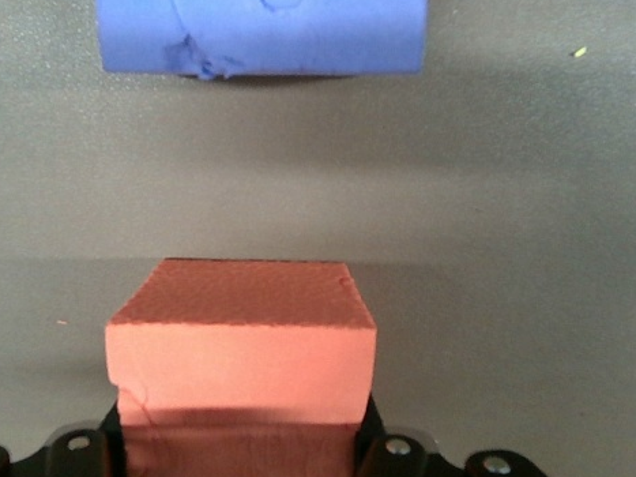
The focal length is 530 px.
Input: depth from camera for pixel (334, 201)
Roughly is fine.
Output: 17 cm
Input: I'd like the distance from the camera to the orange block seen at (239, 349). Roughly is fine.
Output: 12 cm
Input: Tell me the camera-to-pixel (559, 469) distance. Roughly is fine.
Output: 20 cm
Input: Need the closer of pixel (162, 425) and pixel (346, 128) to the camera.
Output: pixel (162, 425)
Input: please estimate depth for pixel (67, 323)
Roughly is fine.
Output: 18 cm
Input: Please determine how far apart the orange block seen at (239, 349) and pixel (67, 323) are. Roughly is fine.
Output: 9 cm
